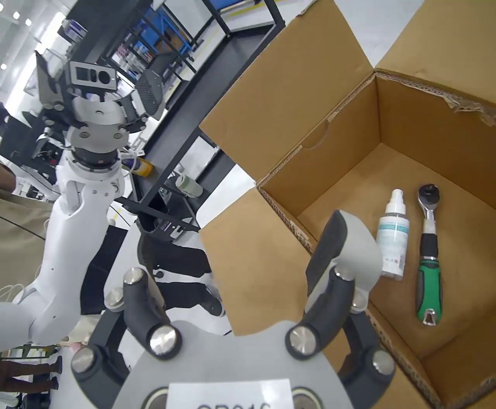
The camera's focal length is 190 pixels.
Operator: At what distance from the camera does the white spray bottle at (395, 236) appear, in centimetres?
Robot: 26.4 centimetres, roughly.
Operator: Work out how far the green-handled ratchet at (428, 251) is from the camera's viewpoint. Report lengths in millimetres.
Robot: 250 millimetres from the camera.
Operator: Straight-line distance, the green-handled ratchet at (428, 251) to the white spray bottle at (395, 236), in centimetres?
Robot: ~4.6 centimetres
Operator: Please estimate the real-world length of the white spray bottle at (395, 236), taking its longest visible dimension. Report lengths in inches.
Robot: Around 5.5 inches, longest side.
